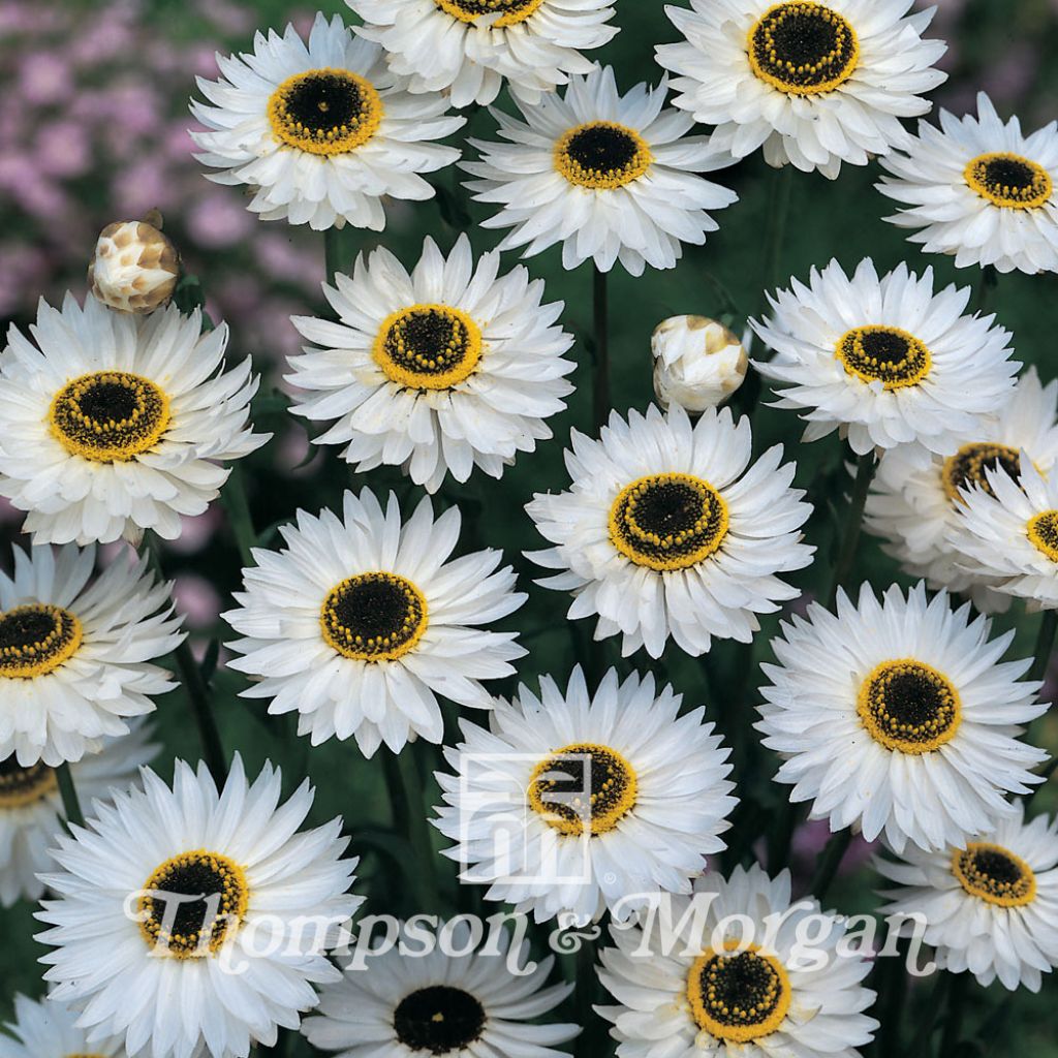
please estimate depth for the yellow pollen ring seen at x=668, y=522
Round it. Write numbers in words.
=> thirty-seven centimetres
please estimate depth for the yellow flower center seen at x=109, y=415
Round it. Write numbers in words.
=> thirty-eight centimetres
please estimate depth for the white daisy flower seen at x=586, y=799
Round it. Write numbers in words.
=> thirty-six centimetres
please estimate depth for the flower bud seen at x=696, y=362
Round it. Write numbers in words.
=> thirty-eight centimetres
